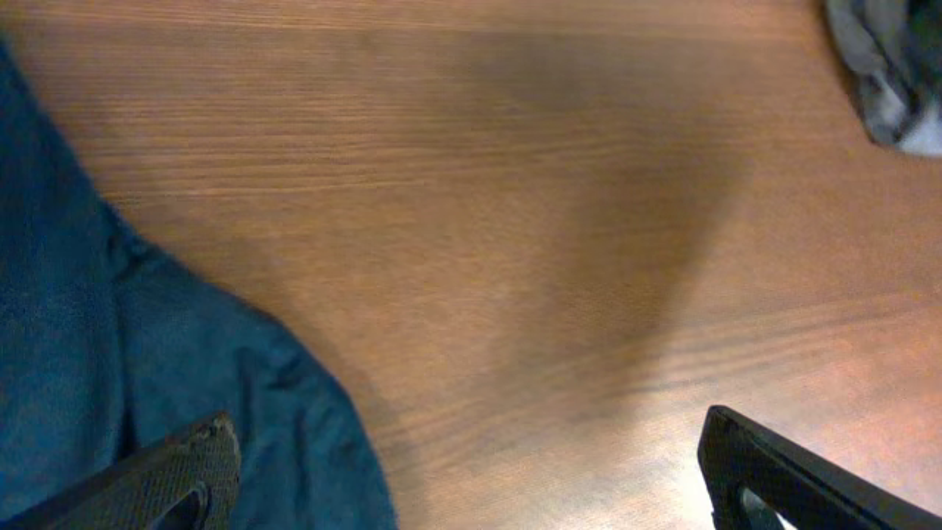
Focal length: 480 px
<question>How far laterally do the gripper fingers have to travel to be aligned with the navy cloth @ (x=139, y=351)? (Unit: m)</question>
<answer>0.155 m to the left</answer>
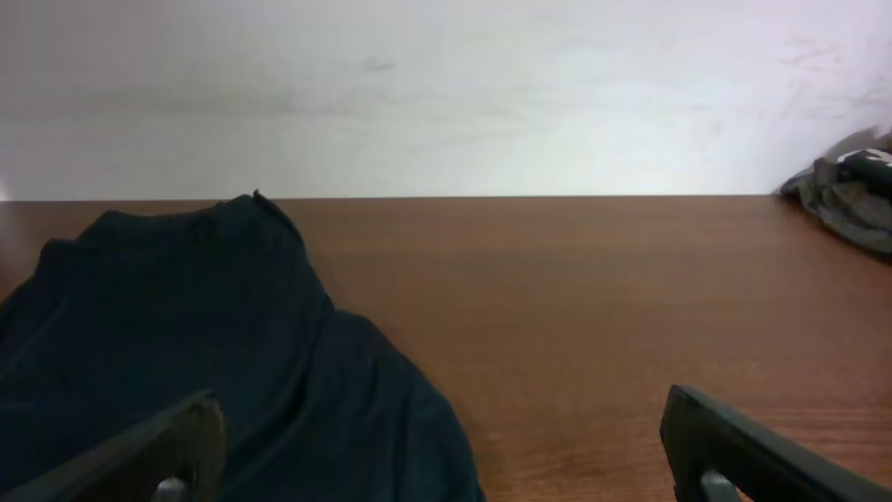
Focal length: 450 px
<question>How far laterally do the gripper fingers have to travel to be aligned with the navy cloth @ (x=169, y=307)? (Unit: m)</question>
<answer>0.234 m to the left</answer>
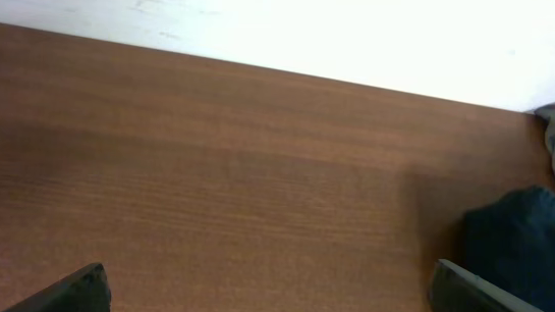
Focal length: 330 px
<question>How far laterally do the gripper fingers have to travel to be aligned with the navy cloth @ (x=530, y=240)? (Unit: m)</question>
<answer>0.274 m to the right</answer>
